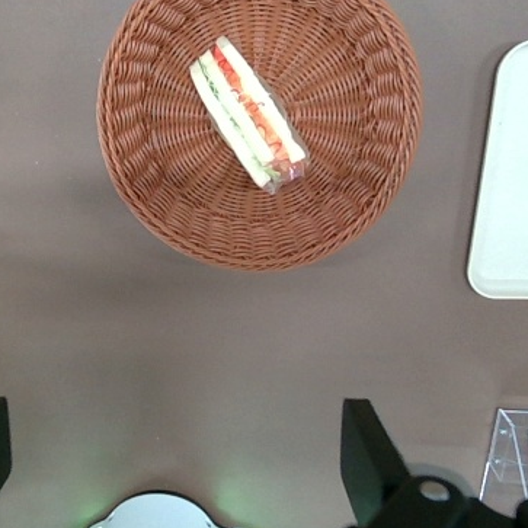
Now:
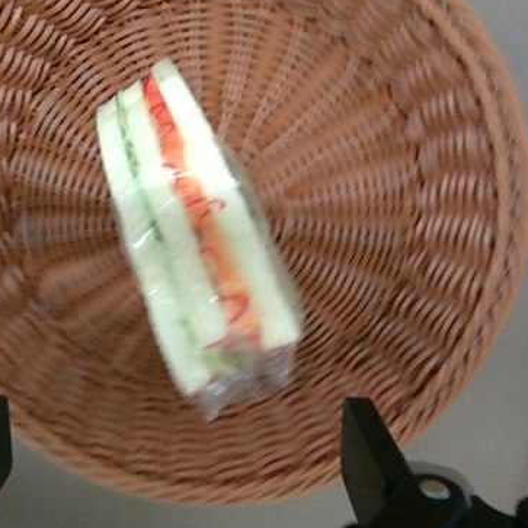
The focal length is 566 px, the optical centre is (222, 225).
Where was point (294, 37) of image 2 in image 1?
[287, 12]
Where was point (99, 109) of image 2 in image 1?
[190, 68]
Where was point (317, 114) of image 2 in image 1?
[305, 52]
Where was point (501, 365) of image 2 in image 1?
[430, 181]
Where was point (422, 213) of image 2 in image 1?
[371, 97]
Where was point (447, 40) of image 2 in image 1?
[364, 6]
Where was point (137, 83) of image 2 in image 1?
[208, 50]
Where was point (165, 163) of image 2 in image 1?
[232, 89]
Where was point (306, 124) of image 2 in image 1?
[300, 58]
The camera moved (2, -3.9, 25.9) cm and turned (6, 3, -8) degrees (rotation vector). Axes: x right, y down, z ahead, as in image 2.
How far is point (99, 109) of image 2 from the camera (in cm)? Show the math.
In image 1: (190, 68)
Lens distortion: small
Without the rotation = (190, 68) rotated by (-6, -3, 8) degrees = (179, 125)
Parallax in x = 179 - 99 = 80 px
Pixels from centre = 179 - 222 = -43 px
Depth = (focal length * move right - pixels from centre * move ahead) / parallax = (566 * 2 - (-43) * 25.9) / 80 = (1132 - (-1113.7)) / 80 = 2245.7 / 80 = 28.1 cm
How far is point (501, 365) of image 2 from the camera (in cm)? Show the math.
In image 1: (430, 181)
Lens distortion: small
Without the rotation = (430, 181) rotated by (-6, -3, 8) degrees = (397, 267)
Parallax in x = 397 - 501 = -104 px
Pixels from centre = 397 - 222 = 175 px
Depth = (focal length * move right - pixels from centre * move ahead) / parallax = (566 * 2 - 175 * 25.9) / (-104) = (1132 - 4532.5) / (-104) = -3400.5 / (-104) = 32.7 cm
